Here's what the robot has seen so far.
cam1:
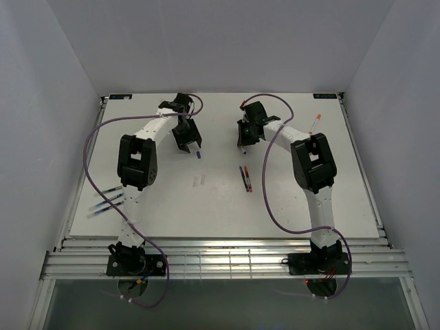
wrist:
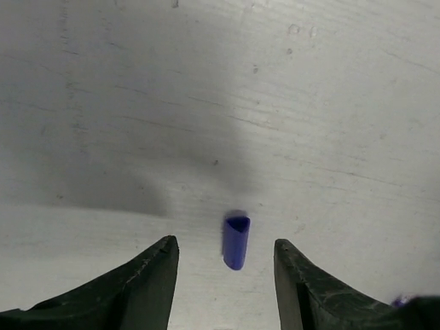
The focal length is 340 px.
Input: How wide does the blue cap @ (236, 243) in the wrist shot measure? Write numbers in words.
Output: Fourteen millimetres
